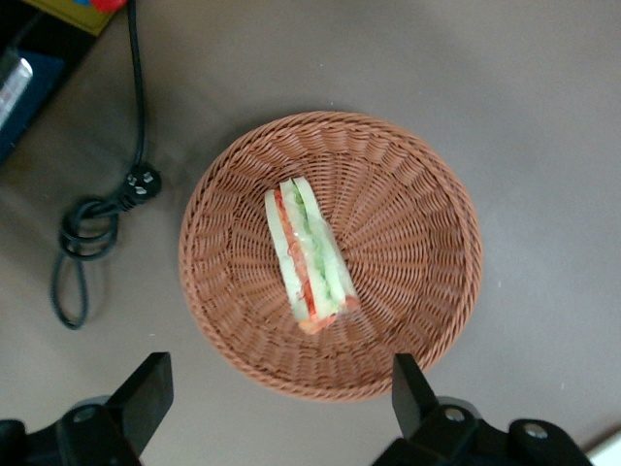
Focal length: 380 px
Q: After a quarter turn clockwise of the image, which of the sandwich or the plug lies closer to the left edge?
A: the sandwich
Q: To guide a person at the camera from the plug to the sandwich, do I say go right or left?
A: right
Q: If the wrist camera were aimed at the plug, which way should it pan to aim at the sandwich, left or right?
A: right
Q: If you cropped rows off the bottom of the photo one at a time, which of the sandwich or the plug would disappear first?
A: the sandwich
